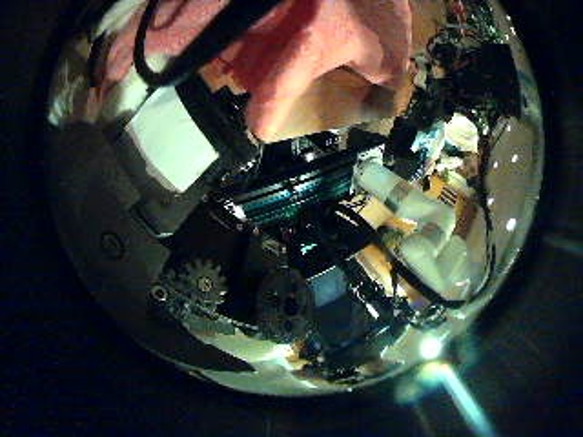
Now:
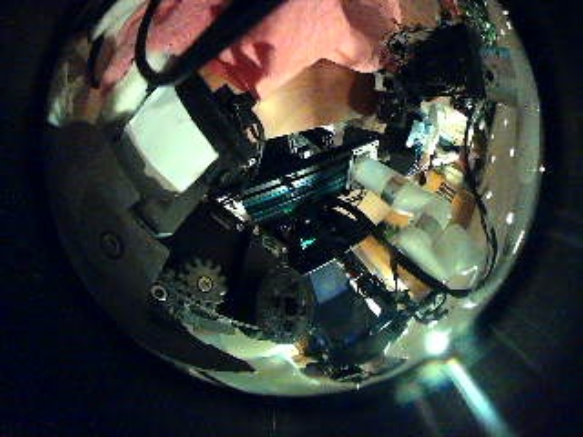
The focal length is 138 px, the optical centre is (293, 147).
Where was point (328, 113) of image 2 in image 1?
[336, 117]
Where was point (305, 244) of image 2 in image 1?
[305, 250]
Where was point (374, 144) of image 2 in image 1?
[380, 148]
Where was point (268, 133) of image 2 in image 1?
[271, 136]
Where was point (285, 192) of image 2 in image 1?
[287, 195]
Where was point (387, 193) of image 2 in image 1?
[391, 200]
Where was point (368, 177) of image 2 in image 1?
[372, 182]
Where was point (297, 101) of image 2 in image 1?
[304, 103]
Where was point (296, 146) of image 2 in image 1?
[298, 148]
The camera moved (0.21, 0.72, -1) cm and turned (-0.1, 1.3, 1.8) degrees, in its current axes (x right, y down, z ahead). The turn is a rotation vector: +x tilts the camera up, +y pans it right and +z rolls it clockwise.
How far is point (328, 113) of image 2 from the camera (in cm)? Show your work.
In image 1: (336, 117)
Lens distortion: small
Without the rotation = (336, 117) rotated by (0.1, -1.3, -1.8) degrees = (332, 116)
Shift in x = 332 - 328 = 4 px, too small to triangulate
Depth ≈ 24.2 cm
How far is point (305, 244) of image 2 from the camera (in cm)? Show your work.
In image 1: (305, 250)
Lens distortion: too large to triangulate
Depth ≈ 37.7 cm
